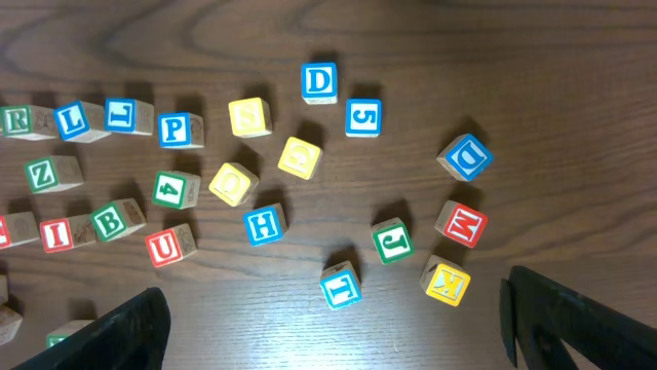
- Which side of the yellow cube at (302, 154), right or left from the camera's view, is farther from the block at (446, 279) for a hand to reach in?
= left
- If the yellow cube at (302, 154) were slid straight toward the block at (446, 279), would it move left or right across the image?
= right
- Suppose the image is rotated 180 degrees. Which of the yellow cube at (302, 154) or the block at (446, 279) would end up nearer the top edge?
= the block
